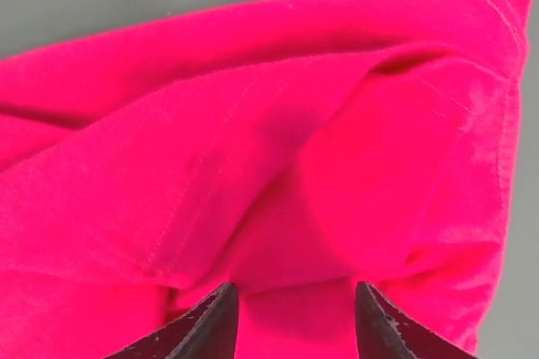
How far must I push the gripper forward so the fingertips line up with the cloth at (293, 147)? Use a full sentence. Answer: In the gripper's forward direction, the gap from the tips to the cloth at (293, 147) measures 1.7 in.
